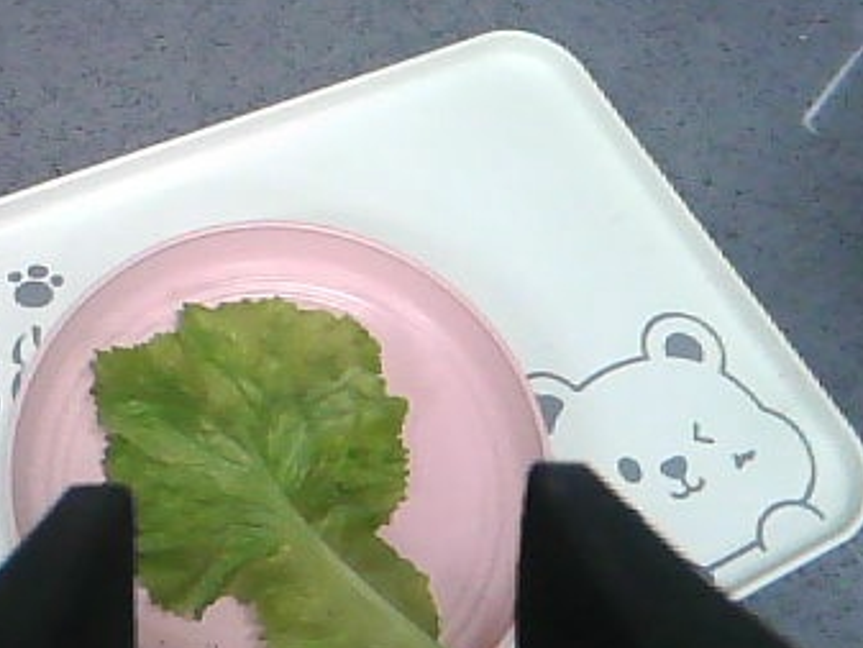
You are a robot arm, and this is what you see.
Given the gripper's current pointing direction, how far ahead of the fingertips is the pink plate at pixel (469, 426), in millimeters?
Roughly 332 mm.
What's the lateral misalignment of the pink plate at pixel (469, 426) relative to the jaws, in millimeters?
Roughly 64 mm right.
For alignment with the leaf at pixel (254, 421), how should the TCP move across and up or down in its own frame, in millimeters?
It's 19 mm left and 160 mm down in the gripper's frame.
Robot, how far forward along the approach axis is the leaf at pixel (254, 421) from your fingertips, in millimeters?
Roughly 304 mm.
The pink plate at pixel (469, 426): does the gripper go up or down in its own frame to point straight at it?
Go down.
